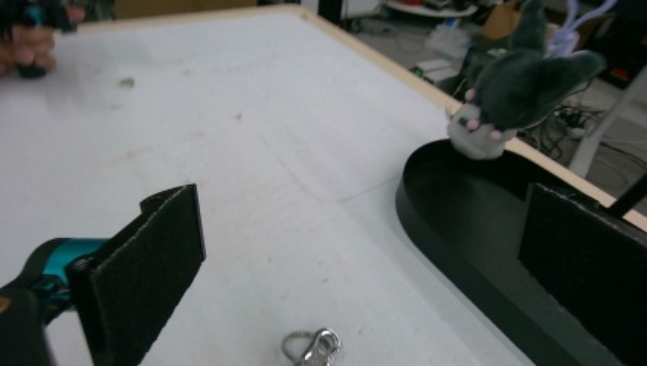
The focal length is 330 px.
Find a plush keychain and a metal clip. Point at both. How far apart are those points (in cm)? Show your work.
Plush keychain: pixel (528, 80), depth ≈ 26.0 cm
Metal clip: pixel (324, 346), depth ≈ 20.7 cm
Gap across the image ≈ 24.5 cm
Depth gap = 26.0 - 20.7 = 5.3 cm
Straight-line distance = √(gap across the image² + depth gap²) = √(24.5² + 5.3²) = 25.1 cm
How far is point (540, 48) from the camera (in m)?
0.261
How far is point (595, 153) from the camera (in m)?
1.598
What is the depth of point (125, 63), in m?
0.444
